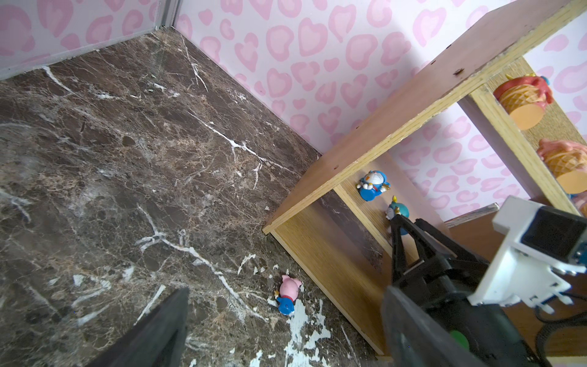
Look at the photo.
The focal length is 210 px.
Give the along-axis distance from the fingertip plane to the teal-headed blue toy at (396, 208).
a) 28.9 cm
b) 17.1 cm
b) 17.1 cm
Compared with the jaws, is the blue-white toy at (374, 184) on the left or the right?
a) left
b) right
b) right
Estimate how much forward motion is left before the fingertips draw even with the blue-white toy at (374, 184).
a) 8.7 cm
b) 18.4 cm
b) 18.4 cm
lateral offset of the teal-headed blue toy at (396, 208) from the gripper fingers?
a) 14.8 cm right
b) 14.8 cm left
a) 14.8 cm right
